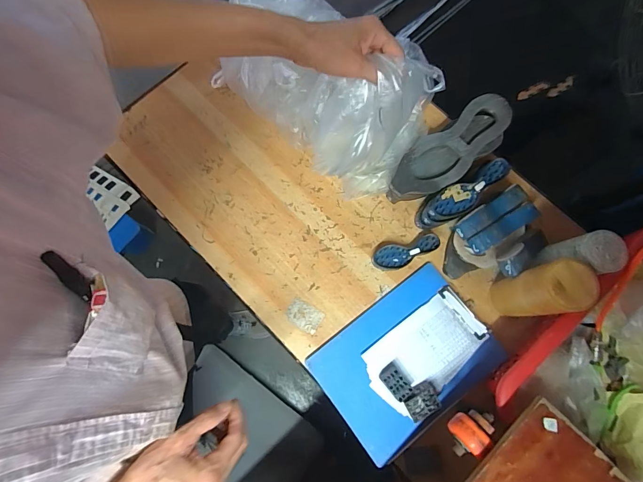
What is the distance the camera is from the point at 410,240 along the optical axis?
724 millimetres

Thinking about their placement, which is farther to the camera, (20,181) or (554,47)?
(554,47)

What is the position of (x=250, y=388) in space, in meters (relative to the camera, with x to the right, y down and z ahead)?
(-0.267, 0.552, 1.310)

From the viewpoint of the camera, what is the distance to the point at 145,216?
1403mm

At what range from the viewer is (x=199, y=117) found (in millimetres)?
795

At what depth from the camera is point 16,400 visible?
217mm

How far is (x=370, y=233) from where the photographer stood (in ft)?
2.390

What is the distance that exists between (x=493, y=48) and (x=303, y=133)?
1176 mm

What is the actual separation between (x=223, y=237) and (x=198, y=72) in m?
0.418

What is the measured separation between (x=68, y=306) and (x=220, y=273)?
17.18 inches

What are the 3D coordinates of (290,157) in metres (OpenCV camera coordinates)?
(-0.067, -0.183, 0.764)

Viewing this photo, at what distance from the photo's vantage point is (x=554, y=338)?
0.522 meters

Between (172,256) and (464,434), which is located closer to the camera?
(464,434)

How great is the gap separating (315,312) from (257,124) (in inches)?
17.00

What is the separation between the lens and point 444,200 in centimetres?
64.8

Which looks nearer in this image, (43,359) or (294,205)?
(43,359)

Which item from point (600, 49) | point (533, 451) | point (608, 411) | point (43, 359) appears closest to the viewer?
point (43, 359)

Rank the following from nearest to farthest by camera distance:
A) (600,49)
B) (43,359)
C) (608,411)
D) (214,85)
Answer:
(43,359)
(608,411)
(214,85)
(600,49)

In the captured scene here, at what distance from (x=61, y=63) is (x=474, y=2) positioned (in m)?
1.624

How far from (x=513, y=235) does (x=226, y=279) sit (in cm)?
57.1

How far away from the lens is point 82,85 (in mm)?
307

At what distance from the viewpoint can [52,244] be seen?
10.35 inches

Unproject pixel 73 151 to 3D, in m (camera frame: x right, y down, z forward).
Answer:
(-0.202, -0.073, 0.286)
